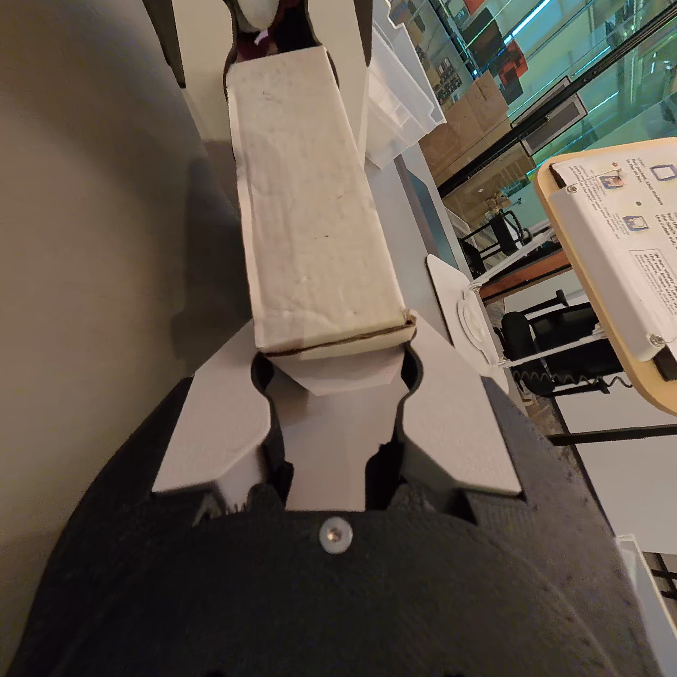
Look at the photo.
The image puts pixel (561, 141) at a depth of 13.3ft.
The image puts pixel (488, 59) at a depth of 14.2ft.
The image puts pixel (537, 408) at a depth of 10.8ft.
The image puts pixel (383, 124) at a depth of 1.2ft.
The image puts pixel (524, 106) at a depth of 14.2ft.
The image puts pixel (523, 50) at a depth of 14.1ft.
